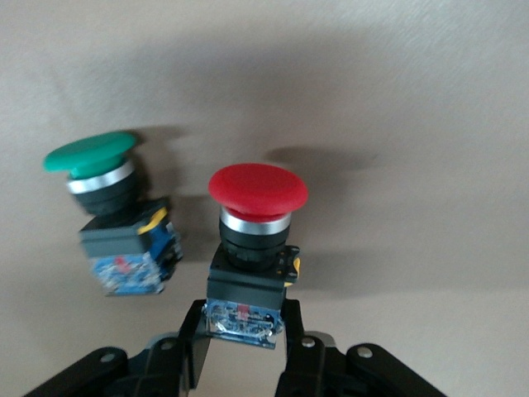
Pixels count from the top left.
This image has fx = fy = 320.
Q1. Please provide the camera-relative position of the green-capped button as an (x, y, z) triple in mm, using the convention x forward, y right, z down.
A1. (139, -76, -19)

